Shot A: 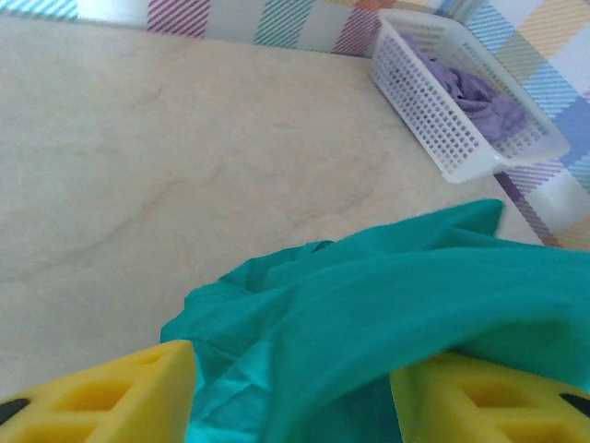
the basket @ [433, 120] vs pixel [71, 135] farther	the basket @ [433, 120]
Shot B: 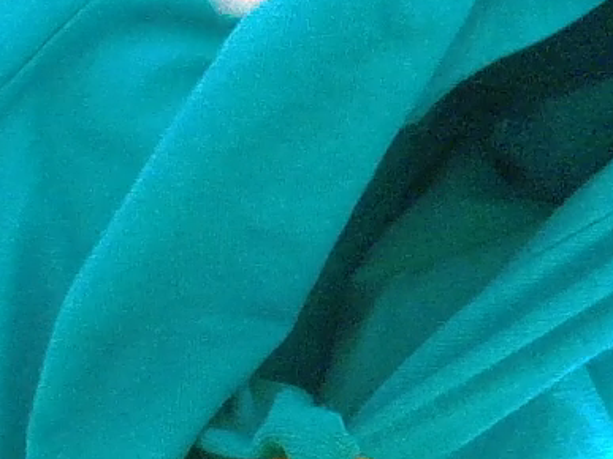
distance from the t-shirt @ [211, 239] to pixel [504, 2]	0.059 metres
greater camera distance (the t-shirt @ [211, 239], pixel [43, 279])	pixel [43, 279]
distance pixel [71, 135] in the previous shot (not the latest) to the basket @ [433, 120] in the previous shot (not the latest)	0.507 metres
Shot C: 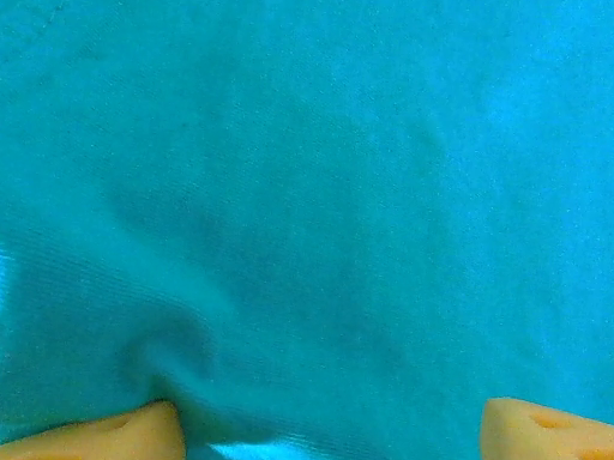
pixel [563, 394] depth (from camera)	0.141 metres
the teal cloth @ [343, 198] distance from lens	0.108 metres
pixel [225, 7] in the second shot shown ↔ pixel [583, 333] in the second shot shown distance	0.176 metres
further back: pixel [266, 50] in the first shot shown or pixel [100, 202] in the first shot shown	pixel [266, 50] in the first shot shown
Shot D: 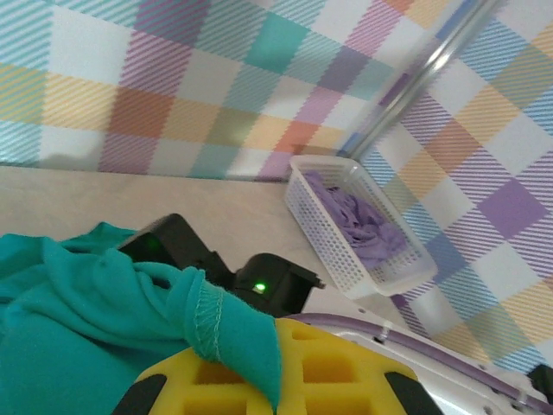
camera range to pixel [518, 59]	0.638 metres
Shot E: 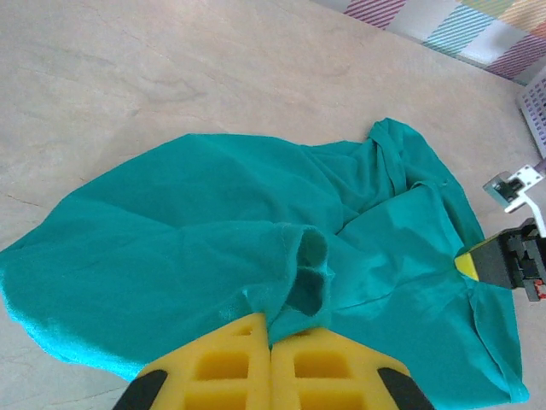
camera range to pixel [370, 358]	0.067 metres
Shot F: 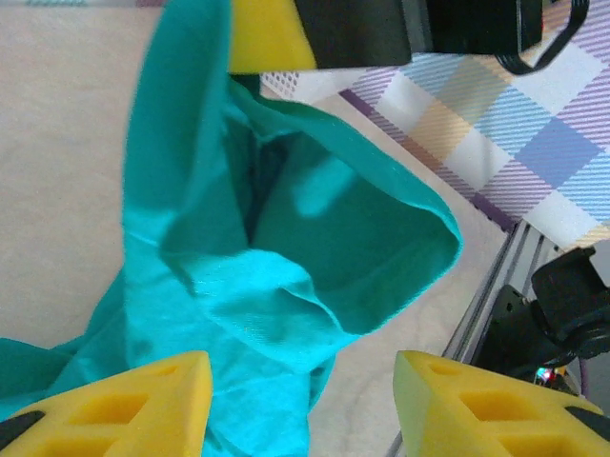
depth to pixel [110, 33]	0.548 metres
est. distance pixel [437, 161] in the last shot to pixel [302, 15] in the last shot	0.692 metres
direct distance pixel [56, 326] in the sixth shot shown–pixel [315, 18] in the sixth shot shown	0.293 metres
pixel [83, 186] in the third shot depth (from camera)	0.081 metres
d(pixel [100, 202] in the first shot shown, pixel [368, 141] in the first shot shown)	0.401 metres
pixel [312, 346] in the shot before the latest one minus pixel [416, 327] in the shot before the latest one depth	-0.286 metres
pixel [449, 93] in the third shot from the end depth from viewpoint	0.735 metres
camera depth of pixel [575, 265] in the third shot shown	0.145 metres
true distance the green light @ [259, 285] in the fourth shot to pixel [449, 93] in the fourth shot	0.689 metres
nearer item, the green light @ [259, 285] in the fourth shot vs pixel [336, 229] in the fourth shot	the green light @ [259, 285] in the fourth shot
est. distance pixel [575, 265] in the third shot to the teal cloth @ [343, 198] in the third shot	0.087 metres
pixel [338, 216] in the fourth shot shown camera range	0.733 metres
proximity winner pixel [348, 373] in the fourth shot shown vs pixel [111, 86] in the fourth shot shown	pixel [348, 373] in the fourth shot shown
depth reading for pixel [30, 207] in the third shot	0.069 metres
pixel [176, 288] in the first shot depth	0.339 metres
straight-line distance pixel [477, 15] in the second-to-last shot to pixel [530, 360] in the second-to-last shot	0.550 metres
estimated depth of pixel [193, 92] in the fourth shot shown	0.554 metres
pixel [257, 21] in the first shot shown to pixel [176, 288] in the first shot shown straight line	0.465 metres
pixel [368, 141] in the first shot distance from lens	0.579 metres
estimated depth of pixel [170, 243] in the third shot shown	0.086 metres
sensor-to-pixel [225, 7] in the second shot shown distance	0.225 metres
